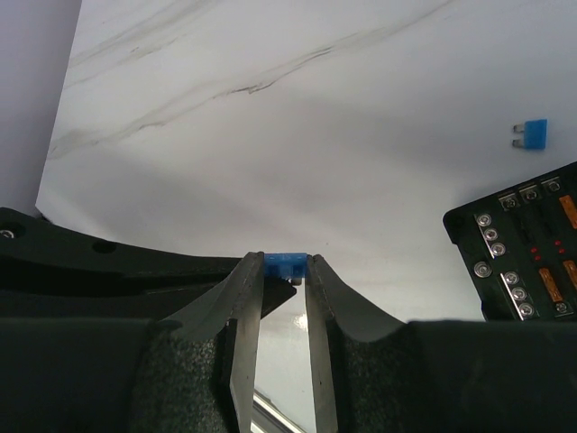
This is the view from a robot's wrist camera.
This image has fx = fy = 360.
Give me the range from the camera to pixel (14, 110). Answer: Around 559 mm.
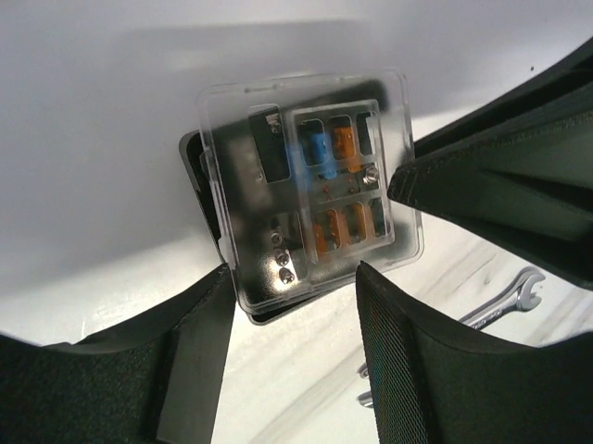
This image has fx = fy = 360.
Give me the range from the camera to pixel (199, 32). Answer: Around 150 mm.
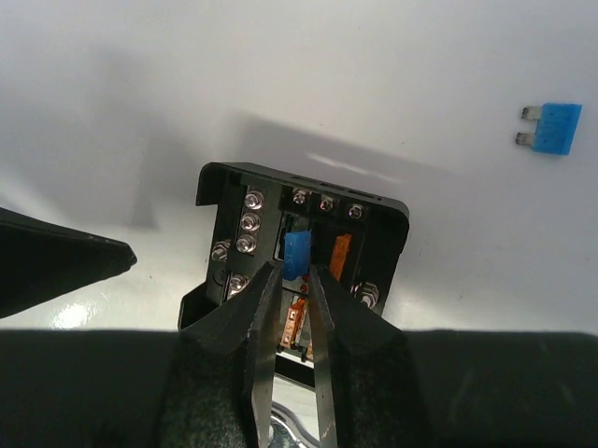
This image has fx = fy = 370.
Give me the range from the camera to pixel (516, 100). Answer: Around 144 mm.
